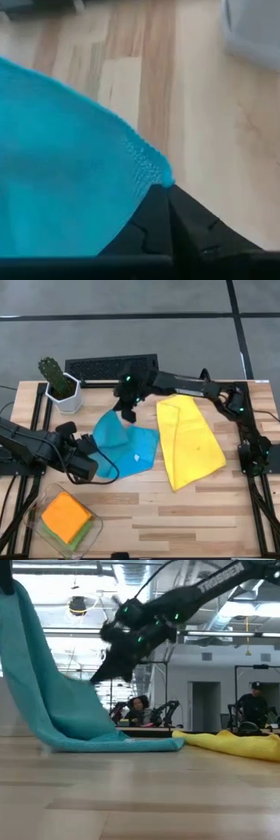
Find the depth of point <250, 98>.
Close to 268 mm.
dist point <250, 98> to point <217, 242>?
It's about 229 mm.
Where along the depth axis is point <146, 223>, counting from the camera?
Depth: 72 mm.
Report the depth value at point <88, 56>.
Somewhere near 332 mm.
How far into the scene is point <217, 242>, counting from the camera?
Depth: 63 mm.
Tell me the distance from the viewpoint to point <168, 194>.
It's roughly 94 mm from the lens.
